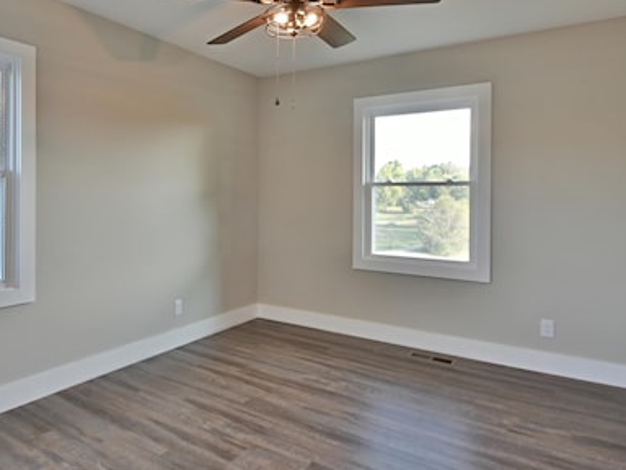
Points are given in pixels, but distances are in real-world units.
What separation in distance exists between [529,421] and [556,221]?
1477 mm

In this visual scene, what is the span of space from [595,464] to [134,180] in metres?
3.27

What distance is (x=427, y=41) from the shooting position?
12.4 ft

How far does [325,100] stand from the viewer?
14.8ft

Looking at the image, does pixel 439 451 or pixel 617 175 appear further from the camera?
pixel 617 175

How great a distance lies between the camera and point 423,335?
4.22 meters

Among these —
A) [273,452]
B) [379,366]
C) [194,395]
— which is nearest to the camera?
[273,452]

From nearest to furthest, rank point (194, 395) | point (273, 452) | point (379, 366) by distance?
point (273, 452) < point (194, 395) < point (379, 366)

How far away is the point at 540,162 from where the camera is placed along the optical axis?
3.72 meters

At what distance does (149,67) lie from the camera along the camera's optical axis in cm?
353

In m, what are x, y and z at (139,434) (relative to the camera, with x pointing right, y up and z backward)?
(-0.96, -1.08, -2.57)

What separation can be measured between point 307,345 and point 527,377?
165 centimetres

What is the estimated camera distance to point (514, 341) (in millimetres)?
3907

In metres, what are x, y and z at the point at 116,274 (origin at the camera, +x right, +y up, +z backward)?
(-1.48, -0.29, -3.40)

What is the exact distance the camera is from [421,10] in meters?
3.13

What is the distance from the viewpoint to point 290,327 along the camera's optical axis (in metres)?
4.71

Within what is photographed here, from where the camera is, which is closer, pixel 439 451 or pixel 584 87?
pixel 439 451

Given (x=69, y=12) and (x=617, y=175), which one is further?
(x=617, y=175)

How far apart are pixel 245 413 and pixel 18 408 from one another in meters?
1.37

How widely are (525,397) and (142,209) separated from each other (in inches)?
117

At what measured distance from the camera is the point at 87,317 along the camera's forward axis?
3.19m

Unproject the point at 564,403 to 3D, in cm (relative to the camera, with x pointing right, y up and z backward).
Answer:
(154, -104, -327)

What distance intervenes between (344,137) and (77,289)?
267 centimetres
